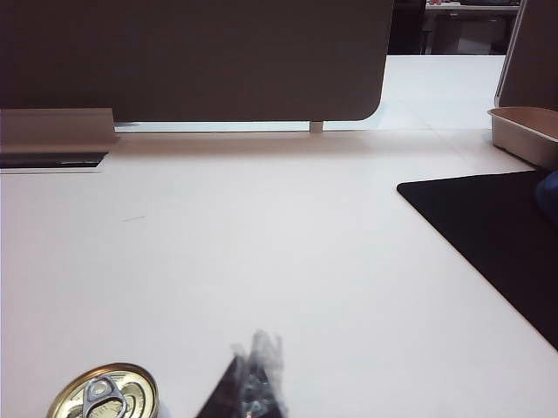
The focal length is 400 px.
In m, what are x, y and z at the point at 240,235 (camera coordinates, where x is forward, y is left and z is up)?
(0.407, 0.045, -0.029)

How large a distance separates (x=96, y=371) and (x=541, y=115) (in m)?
0.72

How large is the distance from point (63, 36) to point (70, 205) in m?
0.28

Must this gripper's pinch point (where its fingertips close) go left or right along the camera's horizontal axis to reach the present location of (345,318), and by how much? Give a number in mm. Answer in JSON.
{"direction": "right", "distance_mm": 57}

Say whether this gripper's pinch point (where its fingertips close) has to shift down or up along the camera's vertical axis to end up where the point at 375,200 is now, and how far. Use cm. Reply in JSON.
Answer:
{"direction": "up", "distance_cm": 4.6}

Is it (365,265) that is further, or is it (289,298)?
(365,265)

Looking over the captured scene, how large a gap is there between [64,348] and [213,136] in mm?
435

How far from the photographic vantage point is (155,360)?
0.897ft

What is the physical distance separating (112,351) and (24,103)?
1.691 feet

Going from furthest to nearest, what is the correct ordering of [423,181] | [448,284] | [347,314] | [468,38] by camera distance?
[468,38] > [423,181] > [448,284] > [347,314]

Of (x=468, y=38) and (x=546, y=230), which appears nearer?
(x=546, y=230)

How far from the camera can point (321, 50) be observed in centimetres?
60.4

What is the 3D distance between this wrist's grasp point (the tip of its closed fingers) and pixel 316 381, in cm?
18.5

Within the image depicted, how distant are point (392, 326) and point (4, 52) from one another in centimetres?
64.8

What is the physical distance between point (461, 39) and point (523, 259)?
313.2 cm

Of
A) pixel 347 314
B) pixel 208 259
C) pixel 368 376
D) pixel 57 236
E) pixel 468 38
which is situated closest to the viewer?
pixel 368 376

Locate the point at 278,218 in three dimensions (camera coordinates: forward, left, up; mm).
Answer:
(436, 6, -12)

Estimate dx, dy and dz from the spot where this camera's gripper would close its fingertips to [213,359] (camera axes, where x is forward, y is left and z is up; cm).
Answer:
(18.0, 4.0, -6.8)

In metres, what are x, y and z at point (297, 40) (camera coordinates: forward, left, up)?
(0.594, -0.020, 0.250)

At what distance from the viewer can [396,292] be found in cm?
33.6

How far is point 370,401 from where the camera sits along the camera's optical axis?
250 millimetres

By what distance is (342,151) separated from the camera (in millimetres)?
609

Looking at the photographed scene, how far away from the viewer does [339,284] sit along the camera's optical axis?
0.34m

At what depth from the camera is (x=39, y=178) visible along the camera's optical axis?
517 millimetres

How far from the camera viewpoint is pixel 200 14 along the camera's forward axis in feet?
1.86

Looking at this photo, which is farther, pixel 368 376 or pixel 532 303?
pixel 532 303

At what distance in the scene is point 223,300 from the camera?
324mm
